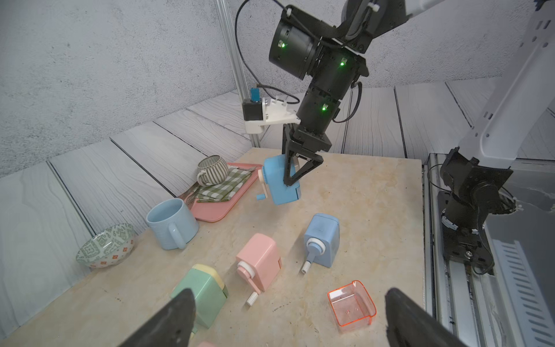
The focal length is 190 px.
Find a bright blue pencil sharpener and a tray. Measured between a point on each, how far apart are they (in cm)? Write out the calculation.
Bright blue pencil sharpener: at (279, 180), depth ≈ 35.9 cm
Tray: at (351, 306), depth ≈ 31.7 cm
Difference in the image plane ≈ 22.6 cm
Depth difference = 35.9 − 31.7 = 4.2 cm
Straight-line distance = √(difference in the image plane² + depth difference²) = √(22.6² + 4.2²) = 23.0 cm
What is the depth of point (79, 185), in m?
0.457
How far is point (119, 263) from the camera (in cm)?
46.6
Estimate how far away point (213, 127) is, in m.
0.753
